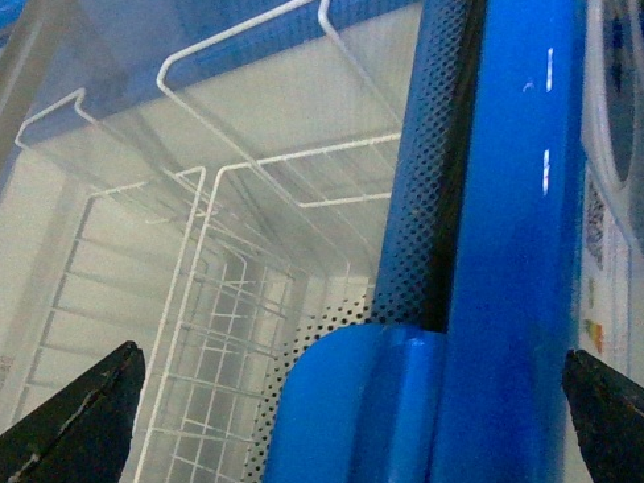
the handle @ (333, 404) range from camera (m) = 0.126
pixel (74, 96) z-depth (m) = 0.408
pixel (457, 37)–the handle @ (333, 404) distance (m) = 0.124
